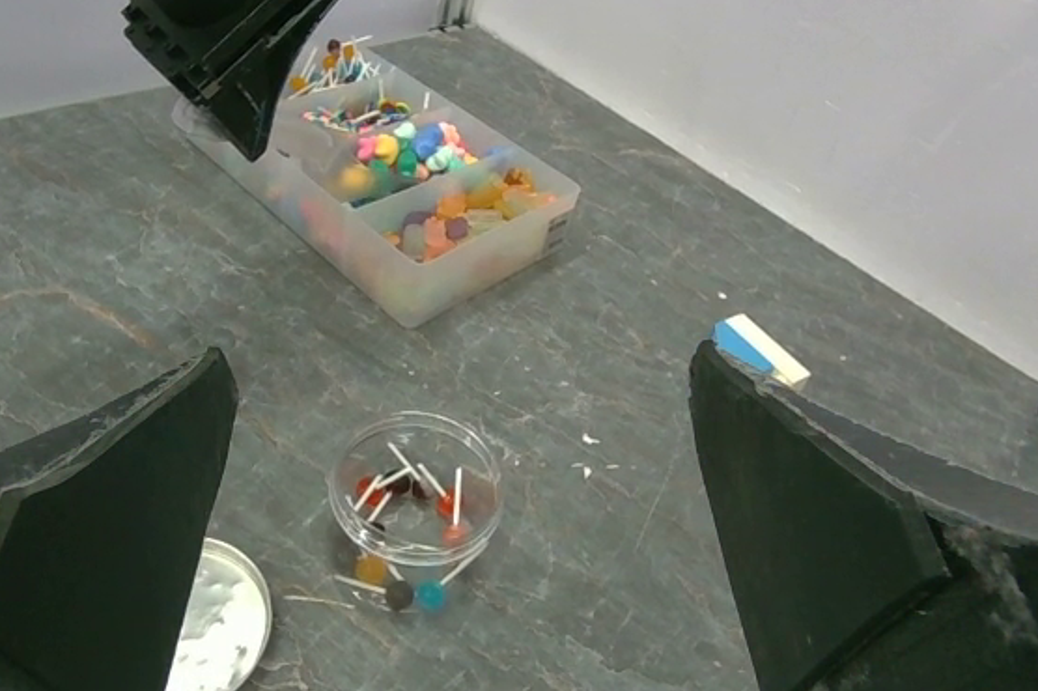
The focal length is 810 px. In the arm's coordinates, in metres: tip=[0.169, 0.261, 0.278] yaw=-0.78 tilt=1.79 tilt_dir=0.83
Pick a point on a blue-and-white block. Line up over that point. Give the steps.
Blue-and-white block: at (755, 338)
Spot straight below the gripper: below the image
Error right in the image ≈ 0.237 m
Error up in the image ≈ 0.294 m
Image right, in the arm's axes = (cos(yaw), sin(yaw)) = (cos(-0.78), sin(-0.78)) = (0.711, -0.703)
Image up, in the arm's axes = (-sin(yaw), cos(yaw)) = (0.703, 0.711)
Move = error right · image right + error up · image up = 0.237 · (0.711, -0.703) + 0.294 · (0.703, 0.711) = (0.375, 0.042) m
Target = tip + move = (0.169, 0.261) + (0.375, 0.042) = (0.544, 0.303) m
Distance to move = √(0.375² + 0.042²) = 0.377 m
Lined up already (within 0.02 m)? 0.377 ≥ 0.02, so no
